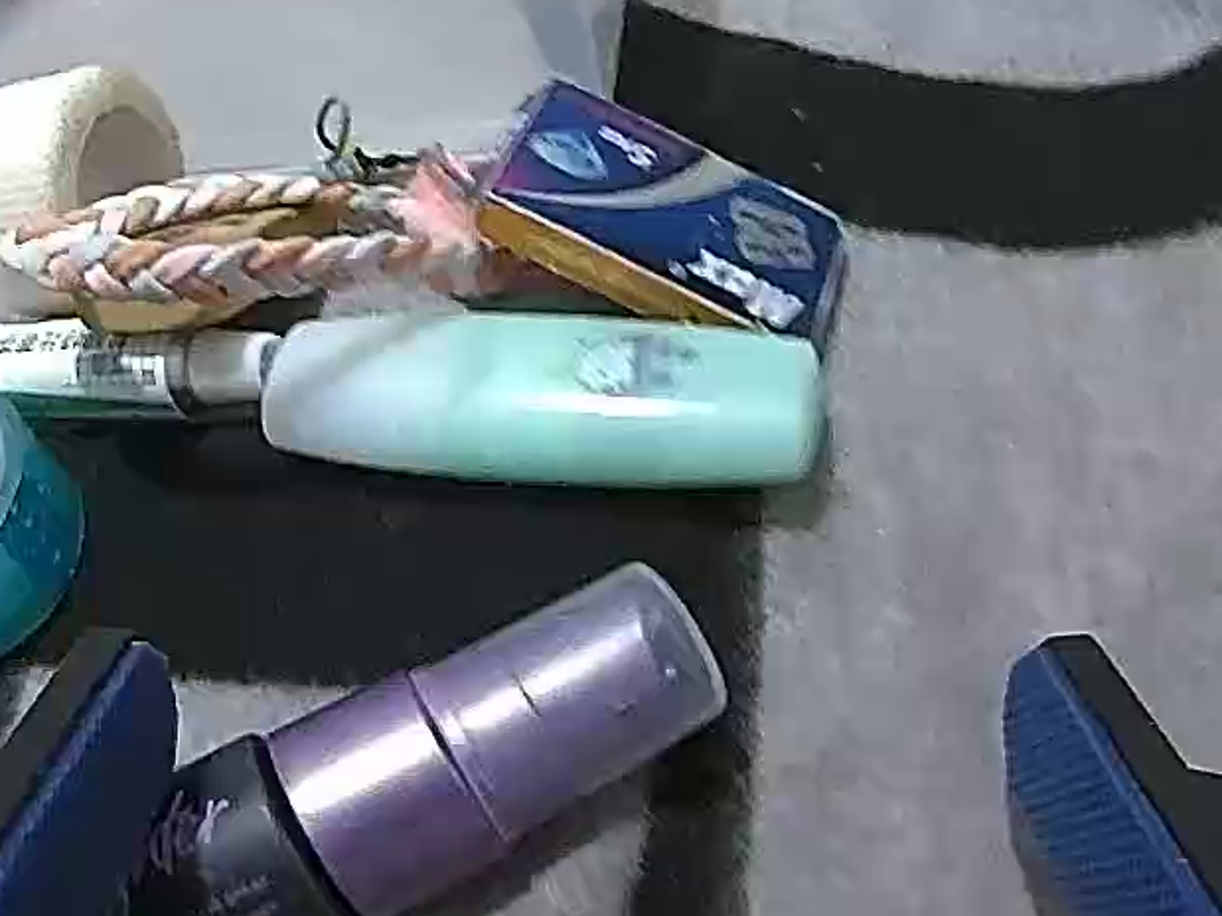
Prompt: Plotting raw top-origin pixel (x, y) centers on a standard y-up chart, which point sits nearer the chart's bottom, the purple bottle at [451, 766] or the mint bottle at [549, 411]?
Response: the mint bottle

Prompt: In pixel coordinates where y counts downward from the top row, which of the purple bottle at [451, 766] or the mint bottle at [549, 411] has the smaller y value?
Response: the mint bottle

